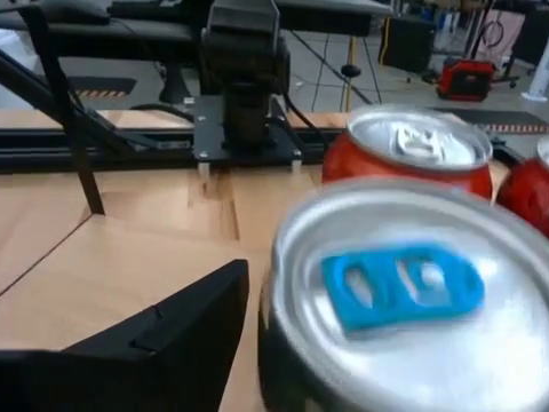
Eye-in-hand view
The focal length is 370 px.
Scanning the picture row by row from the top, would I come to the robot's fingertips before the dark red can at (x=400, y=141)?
no
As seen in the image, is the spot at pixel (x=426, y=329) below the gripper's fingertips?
yes
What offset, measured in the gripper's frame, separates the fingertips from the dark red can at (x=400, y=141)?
right by 1.9 cm, up by 3.0 cm and forward by 4.3 cm
